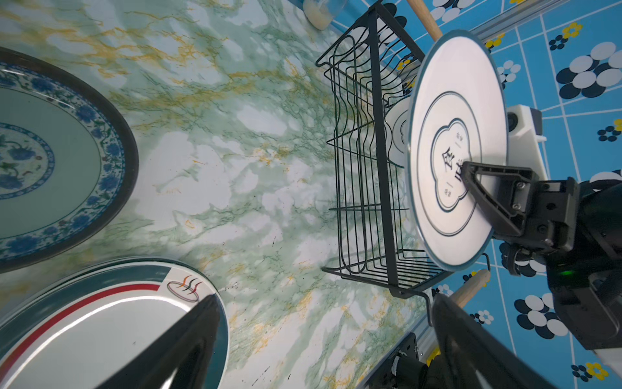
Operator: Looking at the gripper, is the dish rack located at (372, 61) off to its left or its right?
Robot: Right.
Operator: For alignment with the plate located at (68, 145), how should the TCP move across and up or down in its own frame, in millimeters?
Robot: Left: 212 mm, up: 32 mm.
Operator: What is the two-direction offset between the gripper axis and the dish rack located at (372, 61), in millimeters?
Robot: Right: 78 mm, up: 93 mm.
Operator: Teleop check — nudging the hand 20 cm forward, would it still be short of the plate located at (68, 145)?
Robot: No.
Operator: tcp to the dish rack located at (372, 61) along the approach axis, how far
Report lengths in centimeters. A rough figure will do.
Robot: 31 cm.
